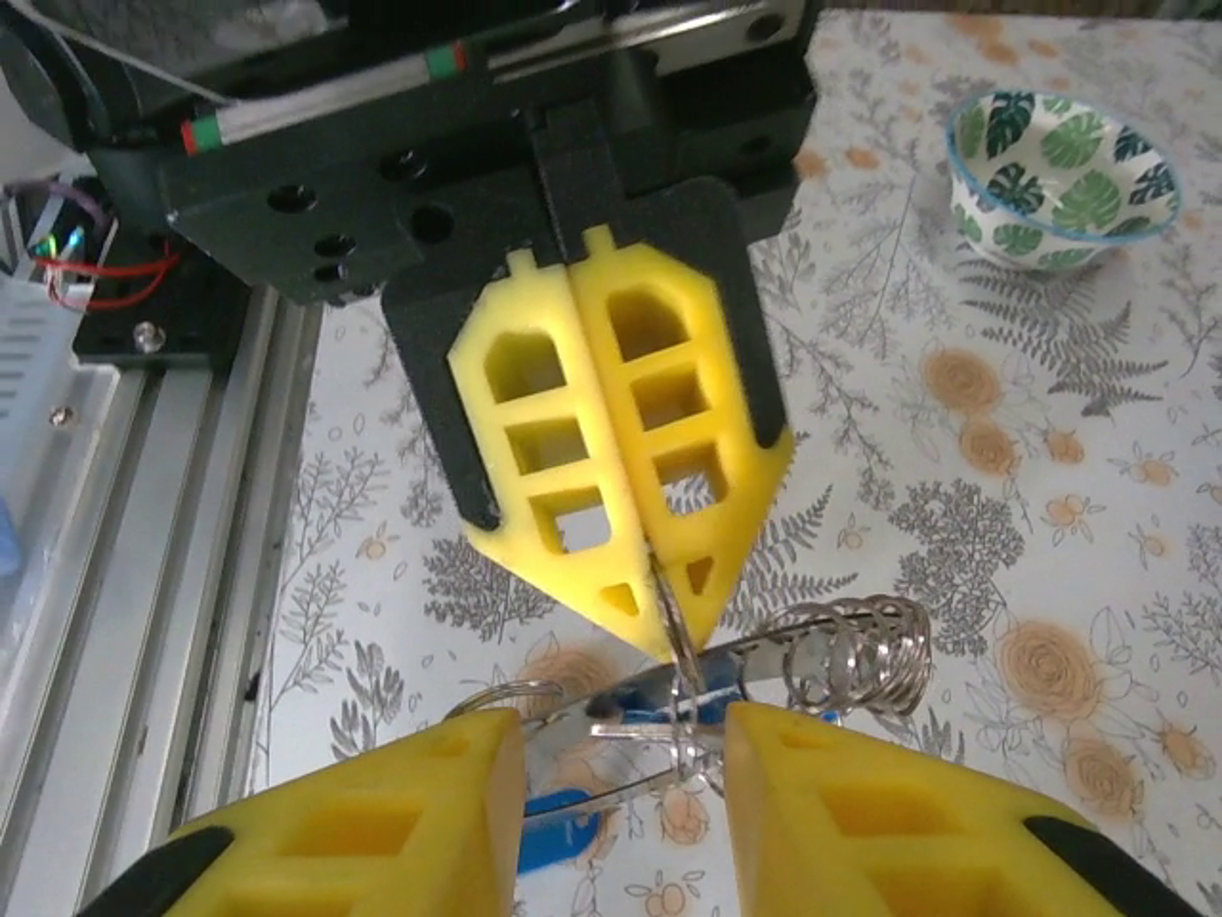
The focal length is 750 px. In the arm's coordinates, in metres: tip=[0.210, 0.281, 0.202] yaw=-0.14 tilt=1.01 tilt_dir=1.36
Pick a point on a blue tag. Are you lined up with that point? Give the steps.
Blue tag: at (562, 839)
Spot straight below the gripper: (569, 860)
Offset right in the picture: about -0.003 m
Offset up in the picture: about 0.006 m
Picture right, in the arm's axes = (cos(yaw), sin(yaw)) = (cos(-0.14), sin(-0.14)) = (0.990, -0.140)
Picture up, in the arm's axes = (-sin(yaw), cos(yaw)) = (0.140, 0.990)
Move = offset right * picture right + offset up * picture up = -0.003 * (0.990, -0.140) + 0.006 * (0.140, 0.990) = (-0.002, 0.006) m
Target = tip + move = (0.210, 0.281) + (-0.002, 0.006) = (0.208, 0.287) m
Distance to move = sqrt((-0.002)^2 + 0.006^2) = 0.006 m
Lined up (within 0.02 m)? 0.006 < 0.02, so yes
